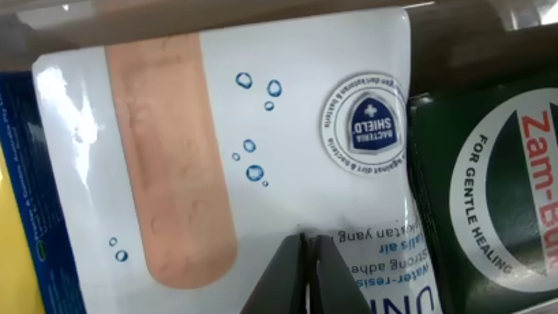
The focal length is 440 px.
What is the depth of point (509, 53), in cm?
14.6
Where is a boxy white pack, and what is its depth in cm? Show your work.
Position in the image: (224, 131)
Endpoints: (66, 217), (405, 177)
Size in the image = √((405 - 66)² + (217 - 177)²) = 341 px
Real size ≈ 7.1 cm
Distance from the camera = focal length · real size / size in the image = 440 · 7.1 / 341 = 9.2 cm
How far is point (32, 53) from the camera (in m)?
0.120
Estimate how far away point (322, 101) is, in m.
0.093
